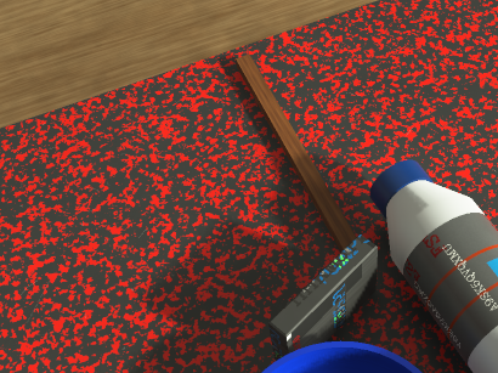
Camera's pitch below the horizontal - 52°
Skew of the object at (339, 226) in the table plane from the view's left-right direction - 68°
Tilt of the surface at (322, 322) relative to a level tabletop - 90°
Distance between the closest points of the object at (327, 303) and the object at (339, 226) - 7 millimeters
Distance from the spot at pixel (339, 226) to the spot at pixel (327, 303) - 67 millimeters
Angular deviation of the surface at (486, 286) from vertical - 75°
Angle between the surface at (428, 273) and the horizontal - 58°
